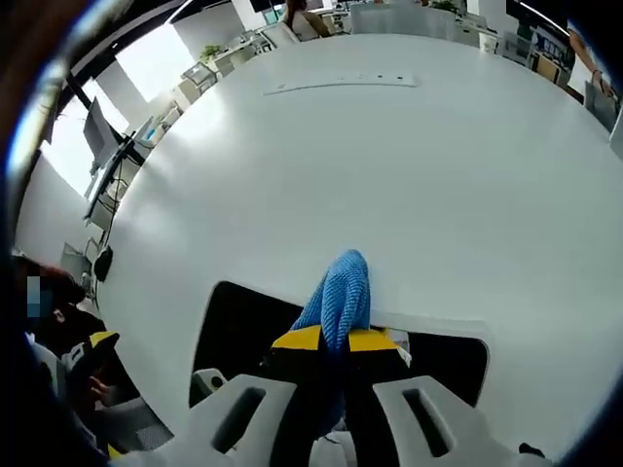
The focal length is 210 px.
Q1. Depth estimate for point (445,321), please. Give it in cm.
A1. 11.2cm

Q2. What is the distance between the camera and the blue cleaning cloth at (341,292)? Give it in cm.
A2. 9.9cm

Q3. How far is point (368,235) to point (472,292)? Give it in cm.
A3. 9.2cm

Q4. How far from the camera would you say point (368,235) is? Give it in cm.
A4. 15.4cm

